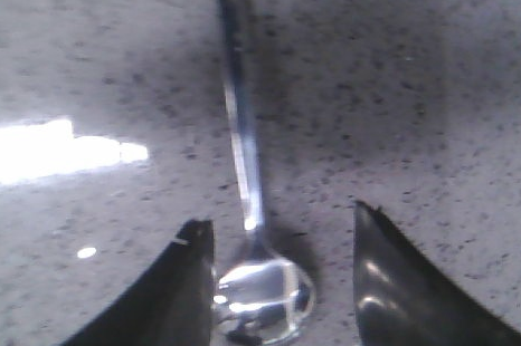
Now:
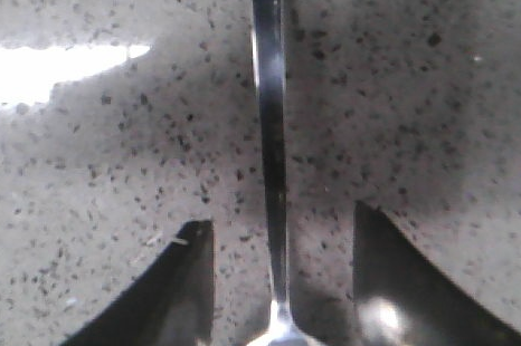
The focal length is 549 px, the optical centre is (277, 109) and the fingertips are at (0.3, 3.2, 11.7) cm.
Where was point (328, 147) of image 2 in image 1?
[283, 106]
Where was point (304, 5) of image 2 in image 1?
out of view
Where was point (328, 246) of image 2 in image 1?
[291, 188]
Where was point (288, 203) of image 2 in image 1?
[255, 154]
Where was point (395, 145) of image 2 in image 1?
[335, 100]
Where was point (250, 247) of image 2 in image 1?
[228, 193]
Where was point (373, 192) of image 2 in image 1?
[324, 140]
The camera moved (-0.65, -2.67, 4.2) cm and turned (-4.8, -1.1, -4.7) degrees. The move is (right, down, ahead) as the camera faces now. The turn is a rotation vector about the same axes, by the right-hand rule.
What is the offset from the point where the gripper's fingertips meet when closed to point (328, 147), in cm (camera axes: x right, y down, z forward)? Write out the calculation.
Same point in image 1: (283, 106)
Lens distortion: small
With the camera's turn undone = (283, 106) rotated by (4.8, 1.1, 4.7) degrees = (296, 61)
Shift in y = 61 - 147 = -86 px
Pixels from centre = 61 - 109 = -48 px
Depth = (focal length × move down - pixels from centre × move ahead) / shift = (549 × (-2.67) - (-48) × 4.2) / (-86) = (-1465.83 - (-201.6)) / (-86) = -1264.23 / (-86) = 14.7 cm
Right of the camera = (x - centre x) × depth / focal length = (328 - 277) × 14.7 / 549 = 1.4 cm
Down from the camera = (y - centre y) × depth / focal length = (147 - 109) × 14.7 / 549 = 1.0 cm
From the fingertips = (right, down, depth) - fingertips = (1.4, 1.0, 14.7) - (0.3, 3.2, 11.7) = (1.1, -2.2, 3.0) cm
Between the fingers? no
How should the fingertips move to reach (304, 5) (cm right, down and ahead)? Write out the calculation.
Same point in image 1: out of view, so can't triangulate
Depth ≈ 13.4 cm
Right of the camera = (x - centre x) × depth / focal length = (304 - 277) × 13.4 / 549 = 0.7 cm
Down from the camera = (y - centre y) × depth / focal length = (5 - 109) × 13.4 / 549 = -2.5 cm
From the fingertips = (right, down, depth) - fingertips = (0.7, -2.5, 13.4) - (0.3, 3.2, 11.7) = (0.4, -5.7, 1.7) cm
Between the fingers? no
